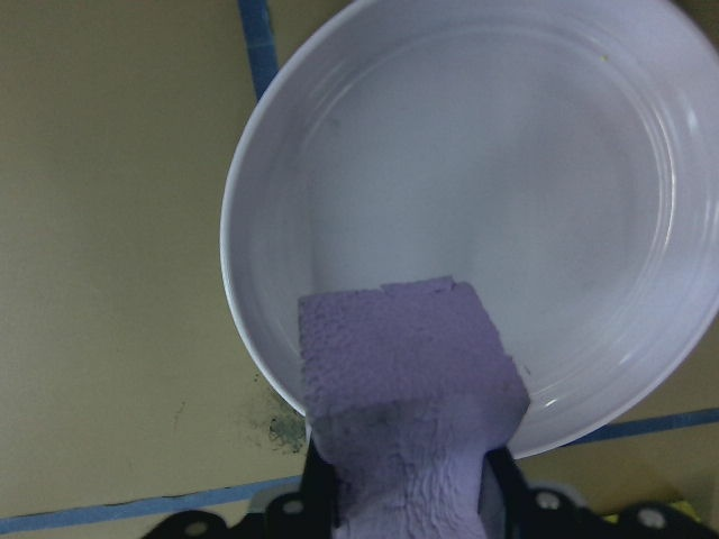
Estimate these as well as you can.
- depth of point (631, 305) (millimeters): 227
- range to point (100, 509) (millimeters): 261
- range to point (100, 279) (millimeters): 214
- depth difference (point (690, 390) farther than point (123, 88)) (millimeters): 76
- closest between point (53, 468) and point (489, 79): point (489, 79)
